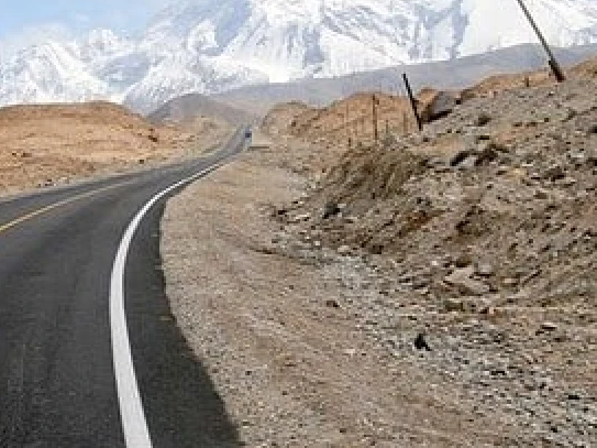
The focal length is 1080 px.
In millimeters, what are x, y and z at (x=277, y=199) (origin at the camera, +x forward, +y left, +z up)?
(30842, 608, 689)

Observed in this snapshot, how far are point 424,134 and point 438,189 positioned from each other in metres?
5.28

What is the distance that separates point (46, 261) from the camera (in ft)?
51.2

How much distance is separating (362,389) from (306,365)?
643 mm

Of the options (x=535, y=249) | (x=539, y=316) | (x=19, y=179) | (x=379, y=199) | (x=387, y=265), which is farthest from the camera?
(x=19, y=179)

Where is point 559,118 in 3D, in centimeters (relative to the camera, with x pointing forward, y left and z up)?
(1928, -448, 183)

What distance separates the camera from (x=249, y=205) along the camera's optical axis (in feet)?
93.7

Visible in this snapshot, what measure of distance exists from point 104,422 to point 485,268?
7.64m

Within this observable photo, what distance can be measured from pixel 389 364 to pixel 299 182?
2886 cm

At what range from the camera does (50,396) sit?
777 cm

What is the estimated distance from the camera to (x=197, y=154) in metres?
69.4

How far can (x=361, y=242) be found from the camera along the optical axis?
18262mm

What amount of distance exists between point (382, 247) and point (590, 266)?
5.33m

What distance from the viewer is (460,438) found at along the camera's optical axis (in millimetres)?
7550

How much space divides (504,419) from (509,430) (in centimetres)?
32

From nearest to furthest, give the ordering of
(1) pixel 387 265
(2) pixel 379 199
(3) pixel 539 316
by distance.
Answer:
(3) pixel 539 316
(1) pixel 387 265
(2) pixel 379 199

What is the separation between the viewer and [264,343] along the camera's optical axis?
992cm

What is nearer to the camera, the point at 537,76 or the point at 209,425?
the point at 209,425

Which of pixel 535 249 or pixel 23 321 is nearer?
pixel 23 321

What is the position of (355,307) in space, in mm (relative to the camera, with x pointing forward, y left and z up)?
(13115, -671, -998)

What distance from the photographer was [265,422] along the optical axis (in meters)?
7.42

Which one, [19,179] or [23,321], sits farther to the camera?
[19,179]

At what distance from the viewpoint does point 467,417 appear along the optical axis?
8183mm
